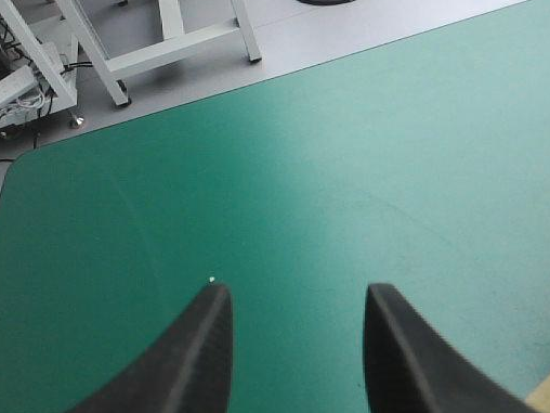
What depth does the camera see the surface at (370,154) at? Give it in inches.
Approx. 20.3 in.
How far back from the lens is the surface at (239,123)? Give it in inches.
Approx. 23.7 in.
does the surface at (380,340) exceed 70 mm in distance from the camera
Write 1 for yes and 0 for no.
1
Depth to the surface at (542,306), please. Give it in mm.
Approx. 373 mm.
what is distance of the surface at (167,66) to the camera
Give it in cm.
Approx. 232.5 cm.
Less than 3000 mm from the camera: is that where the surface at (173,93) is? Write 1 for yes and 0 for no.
1
